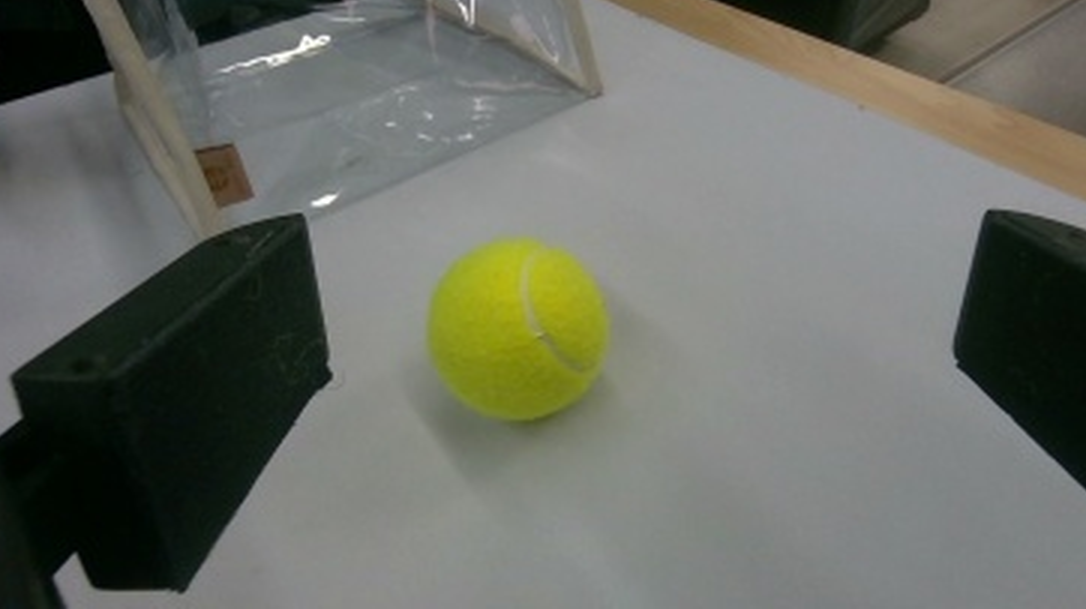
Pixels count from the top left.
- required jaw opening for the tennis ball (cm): 6
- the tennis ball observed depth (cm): 21
